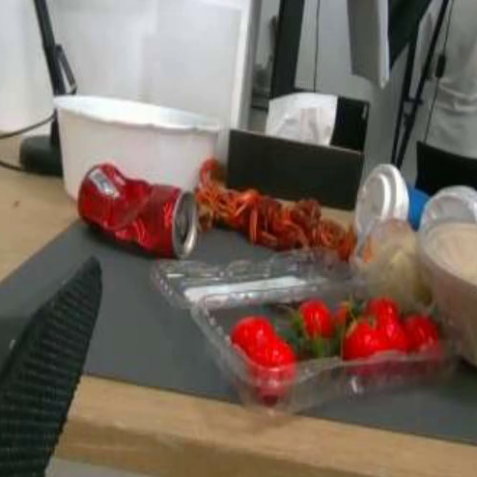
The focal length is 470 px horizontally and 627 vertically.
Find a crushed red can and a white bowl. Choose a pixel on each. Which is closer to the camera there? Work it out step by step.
Crushed red can: pixel (152, 216), depth ≈ 45.4 cm
White bowl: pixel (157, 144), depth ≈ 53.6 cm
Comparison: 45.4 < 53.6
Closer to the camera: crushed red can
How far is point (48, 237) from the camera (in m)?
0.468
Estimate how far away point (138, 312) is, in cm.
36.1
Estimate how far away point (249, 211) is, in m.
0.572
